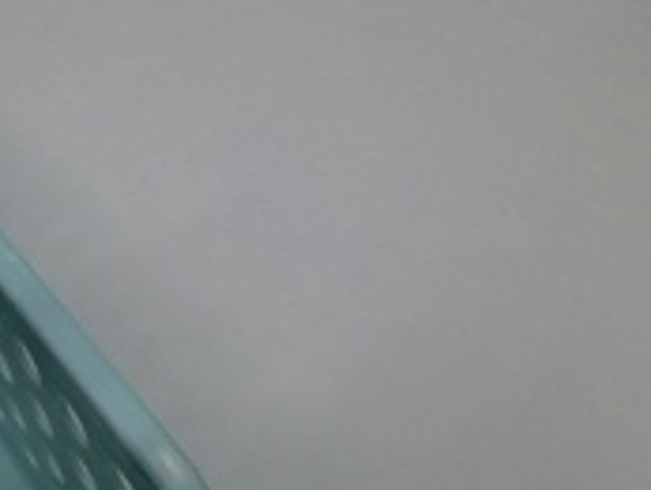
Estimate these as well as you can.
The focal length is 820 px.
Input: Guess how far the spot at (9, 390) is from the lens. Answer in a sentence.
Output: The spot at (9, 390) lies at roughly 15.8 cm from the camera.
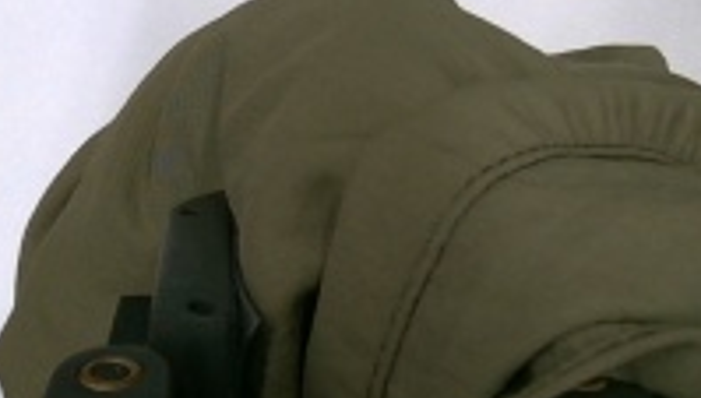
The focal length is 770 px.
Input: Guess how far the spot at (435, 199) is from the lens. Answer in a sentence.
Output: The spot at (435, 199) lies at roughly 8.3 cm from the camera.
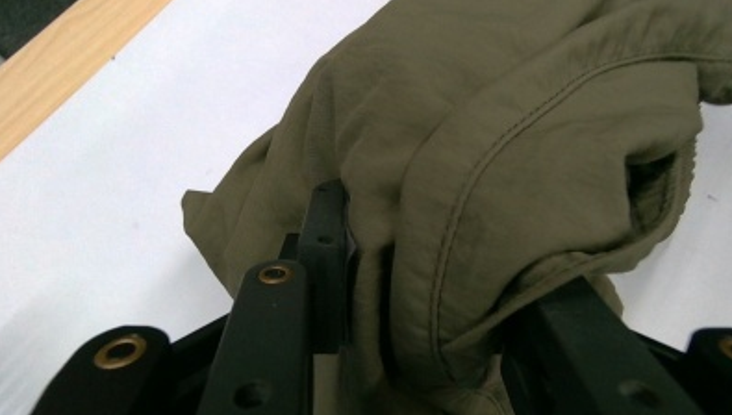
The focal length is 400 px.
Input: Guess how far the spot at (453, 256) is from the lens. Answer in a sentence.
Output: The spot at (453, 256) lies at roughly 7.7 cm from the camera.
